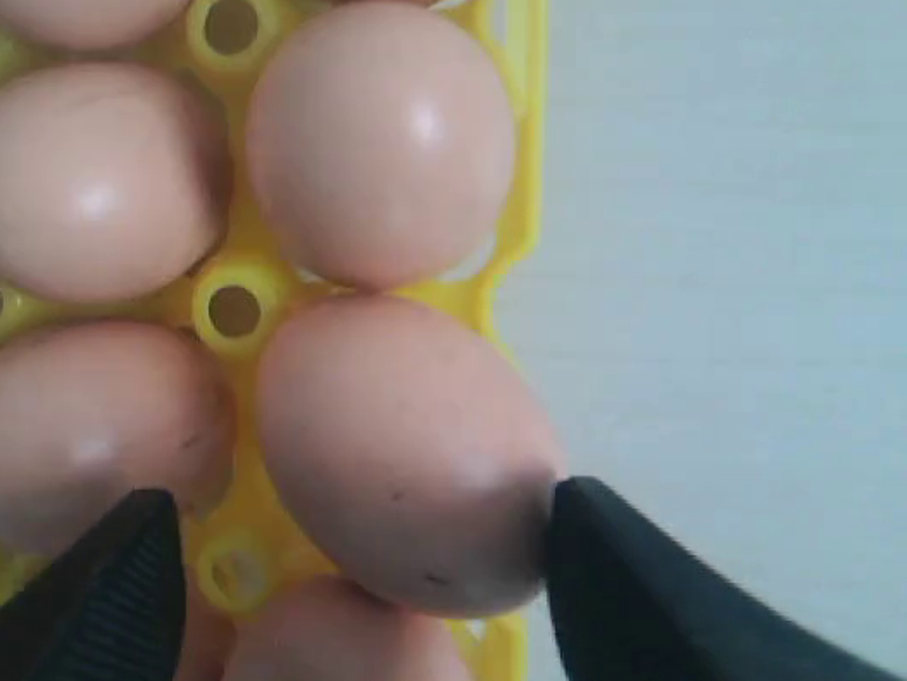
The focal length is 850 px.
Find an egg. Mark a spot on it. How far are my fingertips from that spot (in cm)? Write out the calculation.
Where the fingertips would meet: at (363, 551), depth ≈ 12.0 cm
Egg: at (383, 131), depth ≈ 11.9 cm
Forward = object depth − fingertip depth = 11.9 − 12.0 = -0.1 cm
Right of the fingertips ≈ 0.3 cm
Down from the fingertips ≈ -5.9 cm
Total distance = √(forward² + right² + down²) = √((-0.1)² + 0.3² + (-5.9)²) = 5.9 cm
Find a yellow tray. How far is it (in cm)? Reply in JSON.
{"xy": [245, 550], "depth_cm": 15.2}
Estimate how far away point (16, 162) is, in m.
0.13
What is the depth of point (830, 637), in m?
0.18
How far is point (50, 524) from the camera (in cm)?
13.9
